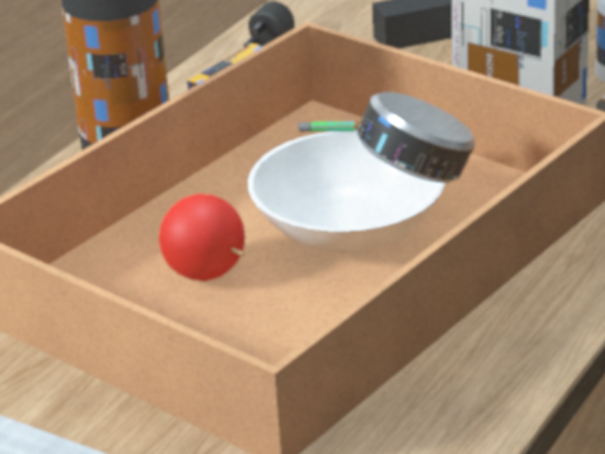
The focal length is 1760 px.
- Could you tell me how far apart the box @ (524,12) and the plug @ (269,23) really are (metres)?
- 0.30 metres
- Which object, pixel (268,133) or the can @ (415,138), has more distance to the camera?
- pixel (268,133)
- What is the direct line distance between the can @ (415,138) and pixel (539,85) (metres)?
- 0.19 metres
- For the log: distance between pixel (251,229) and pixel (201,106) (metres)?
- 0.12 metres
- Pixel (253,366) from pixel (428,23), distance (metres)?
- 0.61 metres
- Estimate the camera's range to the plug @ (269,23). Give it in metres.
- 1.61 metres
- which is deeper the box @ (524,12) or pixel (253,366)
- the box @ (524,12)
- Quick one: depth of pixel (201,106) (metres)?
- 1.42 metres
